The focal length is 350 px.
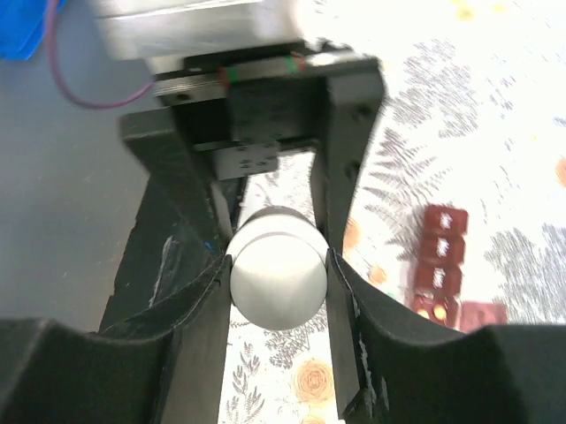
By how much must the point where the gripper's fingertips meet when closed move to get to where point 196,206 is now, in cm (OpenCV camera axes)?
(-3.9, -2.4, 1.1)

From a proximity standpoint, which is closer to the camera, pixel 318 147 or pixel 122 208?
pixel 318 147

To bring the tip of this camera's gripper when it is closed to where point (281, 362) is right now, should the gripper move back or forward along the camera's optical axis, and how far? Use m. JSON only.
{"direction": "forward", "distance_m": 0.180}

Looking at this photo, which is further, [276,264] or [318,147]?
[318,147]

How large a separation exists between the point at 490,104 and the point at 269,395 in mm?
382

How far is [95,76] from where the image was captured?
52.4 cm

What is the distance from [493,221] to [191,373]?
1.137 feet

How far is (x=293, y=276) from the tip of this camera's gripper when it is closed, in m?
0.015

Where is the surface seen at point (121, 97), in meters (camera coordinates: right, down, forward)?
(-0.233, -0.171, 0.497)

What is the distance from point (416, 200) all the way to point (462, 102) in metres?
0.133

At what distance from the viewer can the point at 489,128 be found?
37.1 cm

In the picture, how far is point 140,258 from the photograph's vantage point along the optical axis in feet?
1.306

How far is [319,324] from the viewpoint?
33.5cm

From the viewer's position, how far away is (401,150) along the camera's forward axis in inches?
15.05

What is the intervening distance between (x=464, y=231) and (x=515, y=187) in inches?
3.23

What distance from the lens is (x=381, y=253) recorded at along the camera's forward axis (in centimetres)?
34.7

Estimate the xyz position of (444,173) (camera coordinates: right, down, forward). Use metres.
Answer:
(0.169, -0.044, 0.363)

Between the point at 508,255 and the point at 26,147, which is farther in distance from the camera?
the point at 26,147

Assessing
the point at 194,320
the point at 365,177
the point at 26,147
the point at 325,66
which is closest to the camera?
the point at 194,320

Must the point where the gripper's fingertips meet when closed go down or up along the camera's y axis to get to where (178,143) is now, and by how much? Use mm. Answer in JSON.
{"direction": "up", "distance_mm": 46}

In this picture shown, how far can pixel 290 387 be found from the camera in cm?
32.0

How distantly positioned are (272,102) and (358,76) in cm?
3.5

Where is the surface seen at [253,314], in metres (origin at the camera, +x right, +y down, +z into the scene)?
(-0.012, 0.038, 0.136)

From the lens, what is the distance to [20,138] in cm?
51.1

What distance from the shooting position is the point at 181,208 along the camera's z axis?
0.160m

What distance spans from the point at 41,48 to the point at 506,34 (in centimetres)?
69.9

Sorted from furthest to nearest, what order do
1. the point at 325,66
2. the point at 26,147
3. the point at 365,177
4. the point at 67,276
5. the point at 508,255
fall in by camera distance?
the point at 26,147 > the point at 67,276 > the point at 365,177 > the point at 508,255 > the point at 325,66
